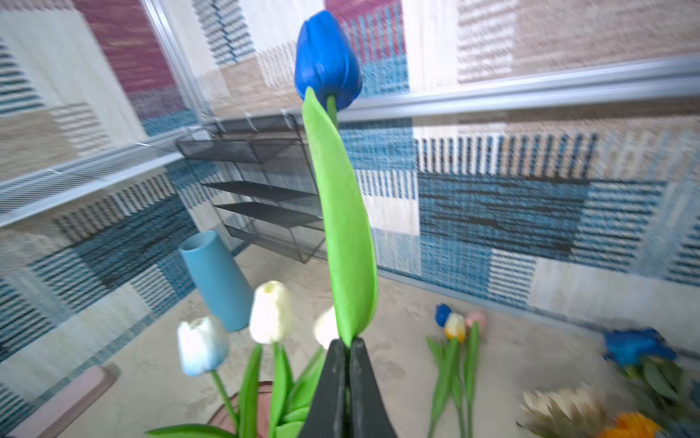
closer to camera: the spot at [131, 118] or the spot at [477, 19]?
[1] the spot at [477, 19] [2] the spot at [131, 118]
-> 1
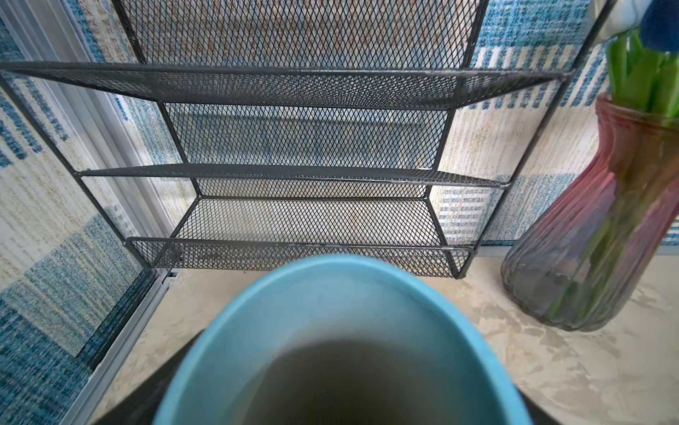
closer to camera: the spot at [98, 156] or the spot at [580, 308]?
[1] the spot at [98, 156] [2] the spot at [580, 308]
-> 2
